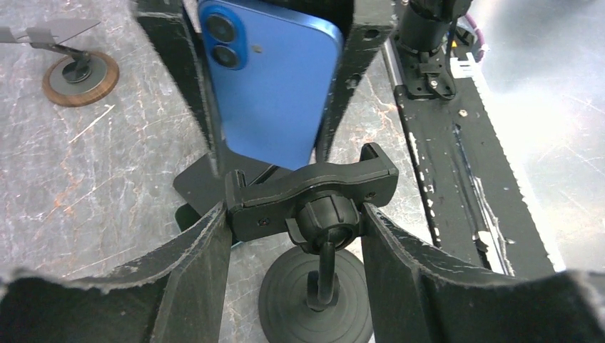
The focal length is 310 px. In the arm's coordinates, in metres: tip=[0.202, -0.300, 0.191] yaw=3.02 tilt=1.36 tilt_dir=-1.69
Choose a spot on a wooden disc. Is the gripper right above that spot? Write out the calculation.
Wooden disc: at (93, 94)
Spot straight below the gripper: (303, 210)
Gap right in the image ~ -0.275 m
Gap up in the image ~ 0.219 m
Image right, in the arm's axes = (cos(yaw), sin(yaw)) = (cos(3.02), sin(3.02)) = (-0.993, 0.121)
Image up, in the arm's axes = (-sin(yaw), cos(yaw)) = (-0.121, -0.993)
Move = gap right * image right + gap up * image up = -0.275 * (-0.993, 0.121) + 0.219 * (-0.121, -0.993) = (0.247, -0.251) m
Target = tip + move = (0.202, -0.300) + (0.247, -0.251) = (0.449, -0.551) m
Distance to move = sqrt(0.247**2 + (-0.251)**2) = 0.352 m
Lined up (within 0.02 m)? 0.352 >= 0.02, so no
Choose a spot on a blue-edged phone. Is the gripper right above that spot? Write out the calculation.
Blue-edged phone: at (274, 46)
Spot straight below the gripper: (303, 210)
Gap right in the image ~ -0.013 m
Gap up in the image ~ 0.072 m
Image right, in the arm's axes = (cos(yaw), sin(yaw)) = (cos(3.02), sin(3.02)) = (-0.993, 0.121)
Image up, in the arm's axes = (-sin(yaw), cos(yaw)) = (-0.121, -0.993)
Move = gap right * image right + gap up * image up = -0.013 * (-0.993, 0.121) + 0.072 * (-0.121, -0.993) = (0.004, -0.073) m
Target = tip + move = (0.202, -0.300) + (0.004, -0.073) = (0.206, -0.373) m
Distance to move = sqrt(0.004**2 + (-0.073)**2) = 0.073 m
Lined up (within 0.02 m)? 0.073 >= 0.02, so no
